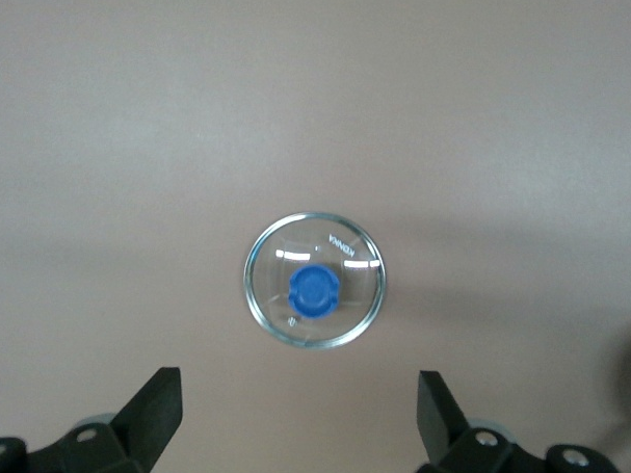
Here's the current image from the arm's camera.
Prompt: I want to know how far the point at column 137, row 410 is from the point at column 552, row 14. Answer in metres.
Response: about 0.552 m

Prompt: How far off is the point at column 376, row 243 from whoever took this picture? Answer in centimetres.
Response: about 49.1 cm

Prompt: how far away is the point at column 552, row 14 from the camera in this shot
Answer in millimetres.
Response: about 449 mm

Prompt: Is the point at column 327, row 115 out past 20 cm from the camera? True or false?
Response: true

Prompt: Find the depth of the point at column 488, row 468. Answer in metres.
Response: about 0.091 m

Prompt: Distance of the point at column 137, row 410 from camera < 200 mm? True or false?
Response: true

